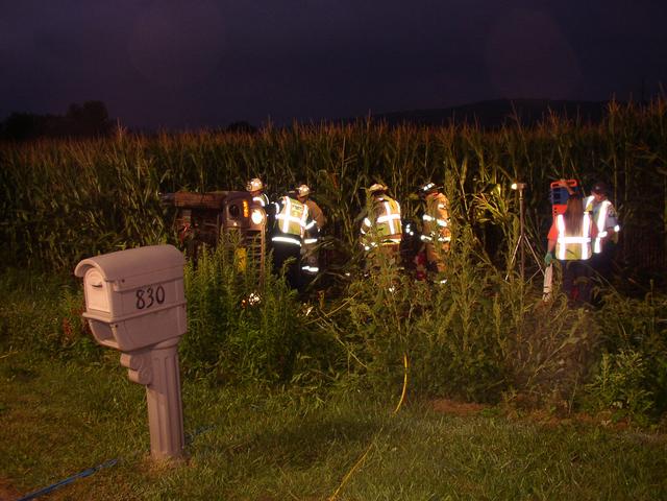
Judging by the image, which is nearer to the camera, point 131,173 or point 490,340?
point 490,340

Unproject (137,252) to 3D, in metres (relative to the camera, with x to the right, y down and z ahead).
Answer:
(-1.14, 0.01, 4.77)

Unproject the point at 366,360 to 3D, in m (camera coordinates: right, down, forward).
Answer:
(0.28, 0.94, 7.02)

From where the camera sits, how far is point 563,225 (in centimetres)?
1013

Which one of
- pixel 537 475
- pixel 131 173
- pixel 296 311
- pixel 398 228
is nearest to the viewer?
pixel 537 475

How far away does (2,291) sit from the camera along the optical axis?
490 inches

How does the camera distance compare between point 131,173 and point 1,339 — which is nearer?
point 1,339

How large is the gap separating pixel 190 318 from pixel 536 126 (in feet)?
25.8

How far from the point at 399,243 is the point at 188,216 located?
3.09 meters

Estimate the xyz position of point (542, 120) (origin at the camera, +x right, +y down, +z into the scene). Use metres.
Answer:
(3.23, -2.01, 12.68)

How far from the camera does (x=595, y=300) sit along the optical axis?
10.3 metres

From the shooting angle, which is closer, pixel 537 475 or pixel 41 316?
pixel 537 475

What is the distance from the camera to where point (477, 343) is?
20.4ft

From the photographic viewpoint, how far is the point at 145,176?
14055 mm

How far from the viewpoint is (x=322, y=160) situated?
1343cm

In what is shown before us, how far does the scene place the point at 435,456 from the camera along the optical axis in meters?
4.99

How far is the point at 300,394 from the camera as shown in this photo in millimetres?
6703

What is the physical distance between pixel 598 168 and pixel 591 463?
26.3 ft

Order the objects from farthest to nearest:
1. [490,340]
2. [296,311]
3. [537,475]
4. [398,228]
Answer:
[398,228] > [296,311] > [490,340] > [537,475]

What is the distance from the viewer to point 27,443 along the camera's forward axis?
5.92 metres

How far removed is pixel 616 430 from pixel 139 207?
10.2 m

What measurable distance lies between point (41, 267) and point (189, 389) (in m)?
9.64

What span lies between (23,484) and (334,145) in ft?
29.6
